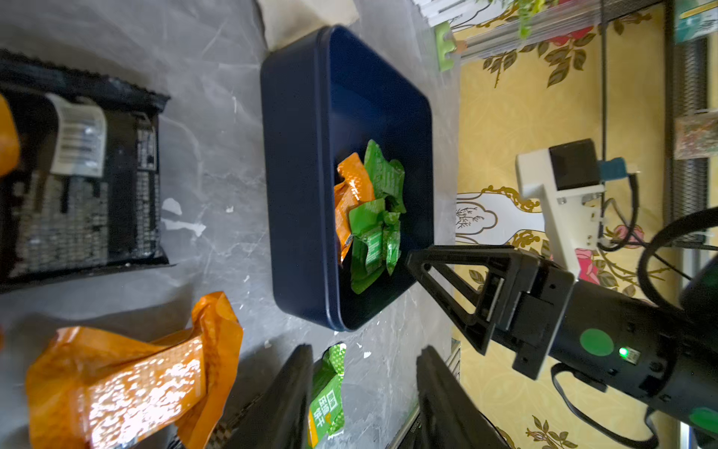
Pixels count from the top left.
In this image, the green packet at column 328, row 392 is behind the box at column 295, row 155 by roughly 5.2 centimeters.
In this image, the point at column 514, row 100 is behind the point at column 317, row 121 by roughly 47.5 centimeters.
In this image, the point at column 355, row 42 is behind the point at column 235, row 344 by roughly 3.9 centimeters.
